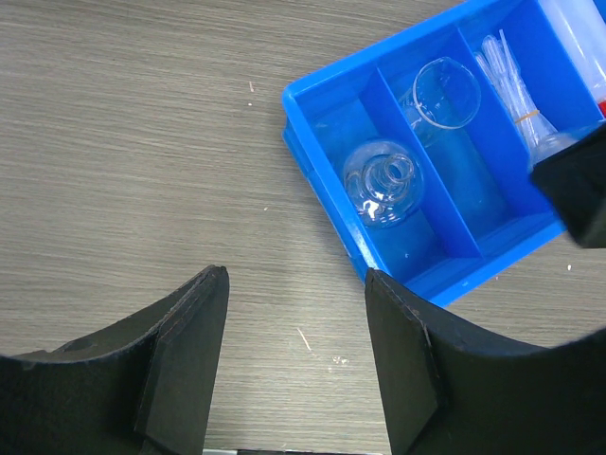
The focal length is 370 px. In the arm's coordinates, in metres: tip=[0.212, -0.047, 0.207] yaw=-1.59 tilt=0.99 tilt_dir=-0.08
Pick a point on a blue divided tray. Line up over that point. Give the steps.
Blue divided tray: at (483, 217)
Spot straight below the gripper: (277, 272)
Error right in the image ≈ 0.204 m
Error up in the image ≈ 0.054 m
Image right, in the arm's axes = (cos(yaw), sin(yaw)) = (cos(-1.59), sin(-1.59)) = (-0.019, -1.000)
Image up, in the arm's axes = (-sin(yaw), cos(yaw)) = (1.000, -0.019)
Move = error right × image right + error up × image up = 0.204 × (-0.019, -1.000) + 0.054 × (1.000, -0.019) = (0.050, -0.205) m
Target = tip + move = (0.212, -0.047) + (0.050, -0.205) = (0.262, -0.252) m
Length of the move = √(0.050² + (-0.205)²) = 0.211 m
Lined up before moving (within 0.02 m)? 0.211 ≥ 0.02, so no
